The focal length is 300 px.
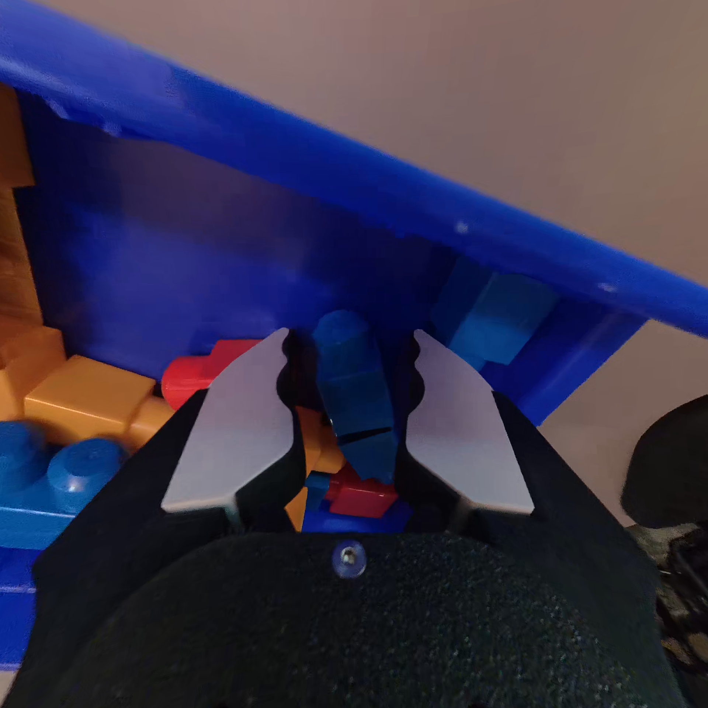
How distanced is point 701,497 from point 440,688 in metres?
0.364

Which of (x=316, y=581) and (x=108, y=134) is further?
(x=108, y=134)

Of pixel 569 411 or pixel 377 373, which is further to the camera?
pixel 569 411

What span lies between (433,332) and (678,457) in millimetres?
223

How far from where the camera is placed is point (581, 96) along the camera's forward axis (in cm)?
10.4

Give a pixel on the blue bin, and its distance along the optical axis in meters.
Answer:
[383,184], 0.042 meters

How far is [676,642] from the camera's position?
178.2cm

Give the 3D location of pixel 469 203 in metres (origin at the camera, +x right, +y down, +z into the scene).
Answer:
(0.017, -0.022, 0.044)

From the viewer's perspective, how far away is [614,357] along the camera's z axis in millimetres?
176

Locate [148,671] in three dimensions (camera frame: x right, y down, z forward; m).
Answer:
(-0.026, 0.040, 0.038)

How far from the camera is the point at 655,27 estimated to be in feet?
0.310

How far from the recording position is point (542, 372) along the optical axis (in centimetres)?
11.9

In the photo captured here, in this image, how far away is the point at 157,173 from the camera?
109 mm

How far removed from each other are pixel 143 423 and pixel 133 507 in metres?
0.109

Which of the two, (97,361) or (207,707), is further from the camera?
(97,361)

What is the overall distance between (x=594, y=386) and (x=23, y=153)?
0.962ft

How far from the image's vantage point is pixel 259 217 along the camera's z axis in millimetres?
120

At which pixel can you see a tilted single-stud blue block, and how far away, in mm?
(352,383), 135 mm

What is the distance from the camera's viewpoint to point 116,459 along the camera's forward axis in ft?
0.426
